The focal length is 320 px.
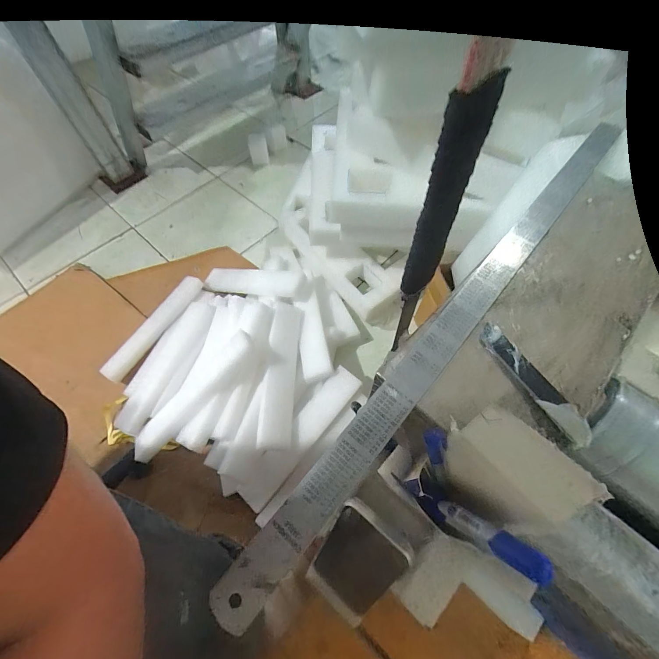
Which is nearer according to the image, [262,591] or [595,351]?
[262,591]

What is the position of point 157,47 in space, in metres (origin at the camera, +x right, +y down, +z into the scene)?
(-0.543, -0.892, 1.009)

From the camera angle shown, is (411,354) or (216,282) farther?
(216,282)

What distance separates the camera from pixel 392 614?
0.405 m

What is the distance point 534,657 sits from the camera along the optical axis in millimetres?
385

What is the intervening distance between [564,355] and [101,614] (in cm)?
36.5

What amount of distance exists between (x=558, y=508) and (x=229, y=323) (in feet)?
2.488

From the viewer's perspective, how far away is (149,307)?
3.445 feet

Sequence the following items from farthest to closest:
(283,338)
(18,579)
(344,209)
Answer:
(283,338), (344,209), (18,579)

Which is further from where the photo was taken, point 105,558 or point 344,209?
point 344,209

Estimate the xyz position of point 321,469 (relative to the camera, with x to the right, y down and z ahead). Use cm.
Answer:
(-0.5, 9.3, 21.2)

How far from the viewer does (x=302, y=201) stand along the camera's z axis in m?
1.070

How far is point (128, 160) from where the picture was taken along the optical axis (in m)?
1.265

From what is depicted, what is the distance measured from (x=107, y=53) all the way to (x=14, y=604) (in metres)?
1.282

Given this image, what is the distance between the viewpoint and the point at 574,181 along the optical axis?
1.125 ft

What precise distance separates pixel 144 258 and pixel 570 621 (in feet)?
4.390

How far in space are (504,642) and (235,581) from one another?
411mm

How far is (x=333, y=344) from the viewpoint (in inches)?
37.36

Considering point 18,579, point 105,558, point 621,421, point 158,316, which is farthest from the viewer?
point 158,316

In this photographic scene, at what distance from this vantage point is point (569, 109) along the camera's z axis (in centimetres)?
62.8

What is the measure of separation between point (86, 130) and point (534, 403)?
1.588 m

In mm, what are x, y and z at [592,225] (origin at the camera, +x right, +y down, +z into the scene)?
(260, -103, 315)

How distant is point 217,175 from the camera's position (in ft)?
4.373
